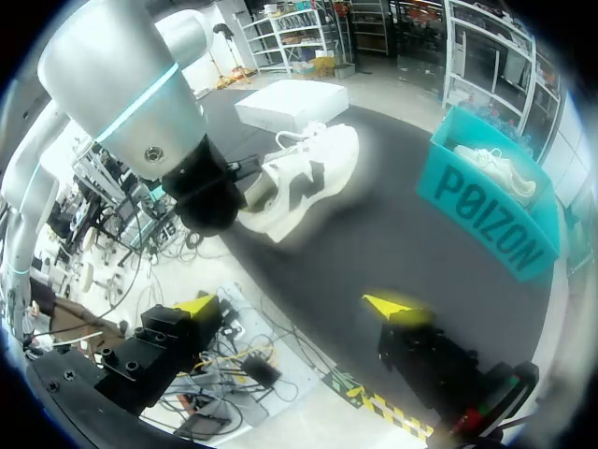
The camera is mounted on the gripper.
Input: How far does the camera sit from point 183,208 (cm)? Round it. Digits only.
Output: 21
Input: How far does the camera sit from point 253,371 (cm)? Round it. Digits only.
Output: 81
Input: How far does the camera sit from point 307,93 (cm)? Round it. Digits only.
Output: 61
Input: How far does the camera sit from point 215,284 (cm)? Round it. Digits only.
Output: 126
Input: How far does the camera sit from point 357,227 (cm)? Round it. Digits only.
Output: 41
